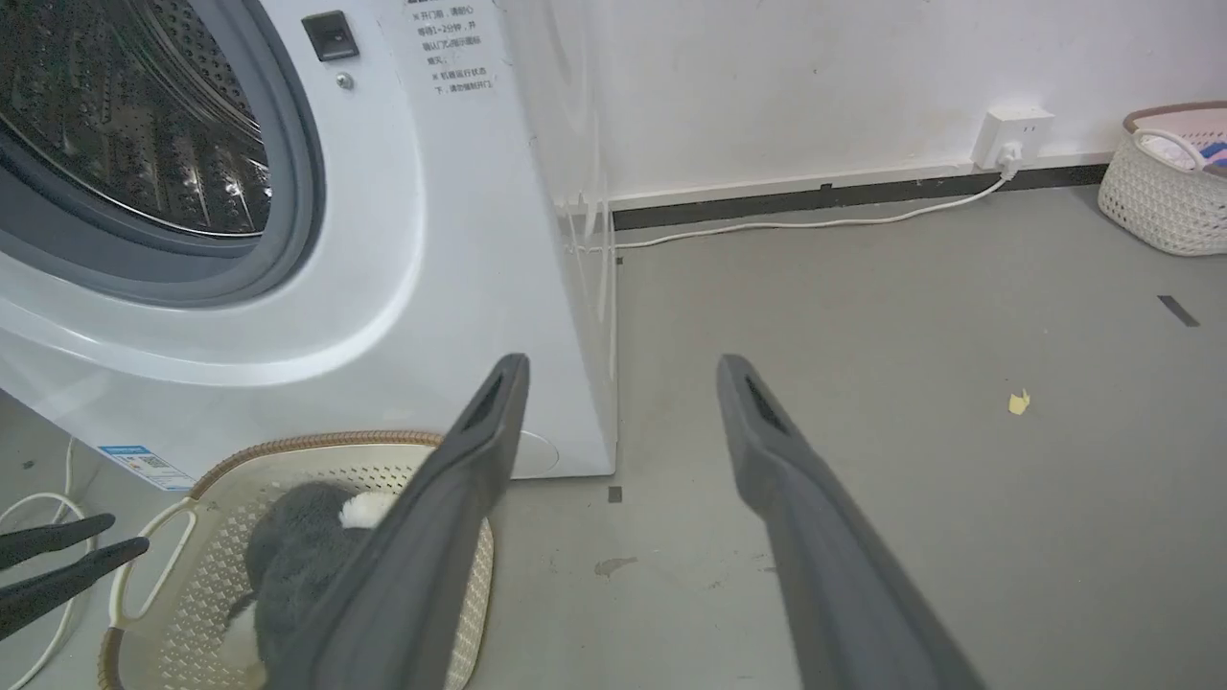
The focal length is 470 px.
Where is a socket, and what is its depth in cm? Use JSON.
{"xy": [1020, 126], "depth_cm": 73.4}
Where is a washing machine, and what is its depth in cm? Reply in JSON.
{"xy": [304, 212], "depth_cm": 31.2}
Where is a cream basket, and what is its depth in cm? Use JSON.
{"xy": [164, 638], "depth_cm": 38.9}
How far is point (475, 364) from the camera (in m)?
0.39
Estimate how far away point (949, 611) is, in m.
0.43
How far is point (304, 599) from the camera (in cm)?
38.1
